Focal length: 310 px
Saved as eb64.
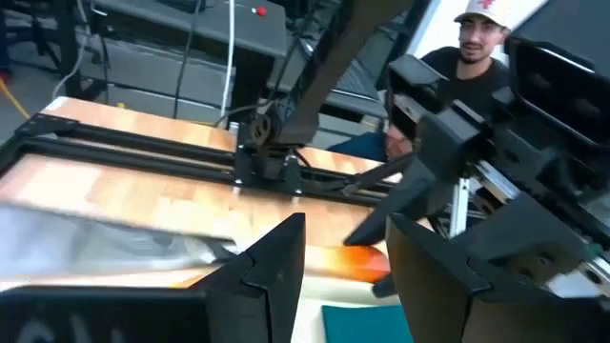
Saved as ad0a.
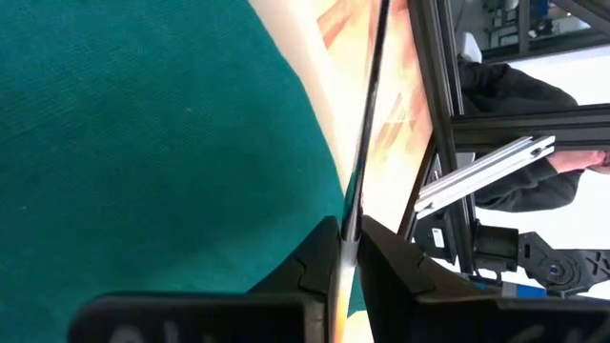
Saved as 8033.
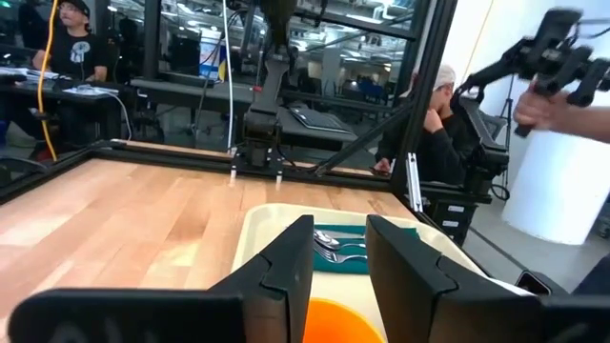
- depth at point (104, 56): 231 cm.
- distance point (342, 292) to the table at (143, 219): 32 cm.
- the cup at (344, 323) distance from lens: 23 cm.
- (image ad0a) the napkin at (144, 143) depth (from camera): 9 cm.
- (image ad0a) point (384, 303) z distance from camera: 7 cm.
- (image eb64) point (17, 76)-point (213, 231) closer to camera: Point (213, 231).
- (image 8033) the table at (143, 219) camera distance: 48 cm.
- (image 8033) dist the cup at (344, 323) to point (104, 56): 279 cm.
